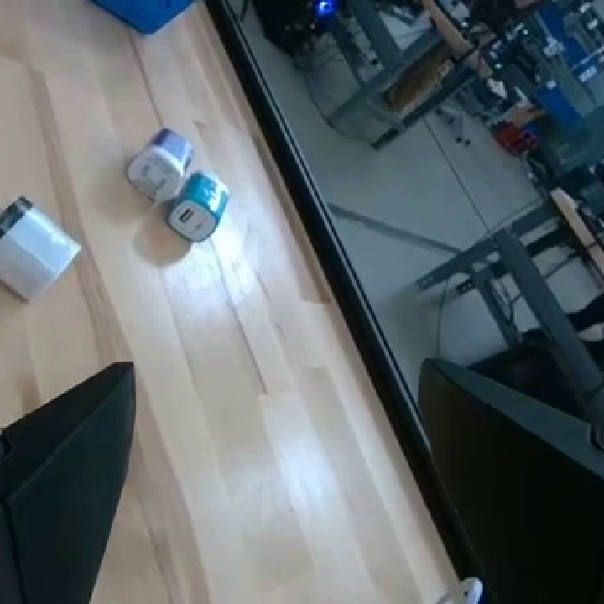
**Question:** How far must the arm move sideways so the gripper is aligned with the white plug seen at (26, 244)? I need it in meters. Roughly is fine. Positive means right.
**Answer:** -0.10

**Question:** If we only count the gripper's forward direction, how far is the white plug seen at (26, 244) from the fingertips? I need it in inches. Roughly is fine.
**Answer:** 5

